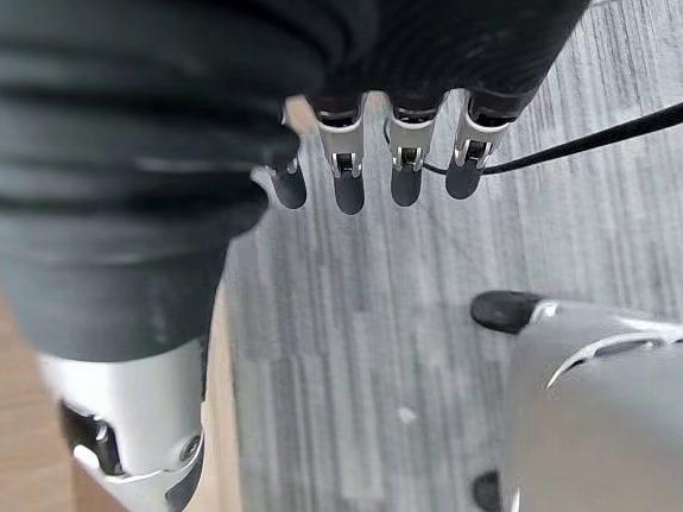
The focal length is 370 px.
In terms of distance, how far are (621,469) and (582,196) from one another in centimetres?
51.9

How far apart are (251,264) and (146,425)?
0.666 meters

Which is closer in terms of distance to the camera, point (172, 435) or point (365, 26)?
point (365, 26)

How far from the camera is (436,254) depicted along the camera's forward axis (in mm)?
614

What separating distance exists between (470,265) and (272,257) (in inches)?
13.95

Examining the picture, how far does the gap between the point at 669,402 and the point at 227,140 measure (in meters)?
0.187

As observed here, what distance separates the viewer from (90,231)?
44mm

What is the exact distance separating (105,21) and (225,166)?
0.019 metres

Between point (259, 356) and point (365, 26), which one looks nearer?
point (365, 26)

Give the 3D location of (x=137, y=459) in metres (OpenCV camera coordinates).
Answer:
(-0.044, 0.044, 0.078)

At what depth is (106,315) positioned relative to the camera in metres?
0.051

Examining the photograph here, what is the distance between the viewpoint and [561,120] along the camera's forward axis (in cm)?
58.0

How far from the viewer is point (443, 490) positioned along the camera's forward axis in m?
0.563

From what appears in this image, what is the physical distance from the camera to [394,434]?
0.597 metres

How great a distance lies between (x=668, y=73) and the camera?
1.783 feet

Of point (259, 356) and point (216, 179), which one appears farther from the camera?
point (259, 356)

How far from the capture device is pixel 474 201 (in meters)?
0.605

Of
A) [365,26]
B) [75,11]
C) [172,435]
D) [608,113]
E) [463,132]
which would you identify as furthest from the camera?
[608,113]

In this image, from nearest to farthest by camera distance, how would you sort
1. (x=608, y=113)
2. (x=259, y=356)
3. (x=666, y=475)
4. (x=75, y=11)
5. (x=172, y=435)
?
(x=75, y=11), (x=172, y=435), (x=666, y=475), (x=608, y=113), (x=259, y=356)

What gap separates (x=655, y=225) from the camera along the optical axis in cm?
52.7

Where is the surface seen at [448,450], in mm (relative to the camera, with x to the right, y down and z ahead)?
(166, 304, 569)

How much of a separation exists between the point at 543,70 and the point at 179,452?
0.408ft

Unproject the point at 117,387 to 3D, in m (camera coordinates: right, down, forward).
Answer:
(-0.039, 0.023, 0.063)
